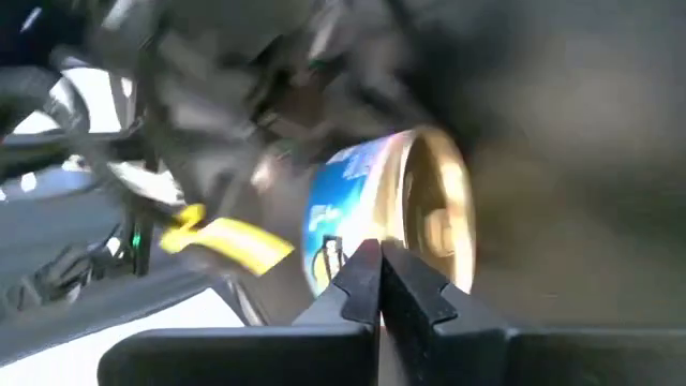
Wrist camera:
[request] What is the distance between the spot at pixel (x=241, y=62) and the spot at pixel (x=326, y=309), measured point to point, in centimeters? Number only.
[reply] 11.8
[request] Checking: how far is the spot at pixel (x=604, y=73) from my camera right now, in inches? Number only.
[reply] 5.5
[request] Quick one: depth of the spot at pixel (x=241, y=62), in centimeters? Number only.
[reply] 14.4
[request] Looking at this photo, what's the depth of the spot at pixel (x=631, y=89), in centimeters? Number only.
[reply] 13.3
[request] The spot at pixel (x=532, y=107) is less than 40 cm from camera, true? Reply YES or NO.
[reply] YES
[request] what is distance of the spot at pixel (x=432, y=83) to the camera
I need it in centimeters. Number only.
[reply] 19.3
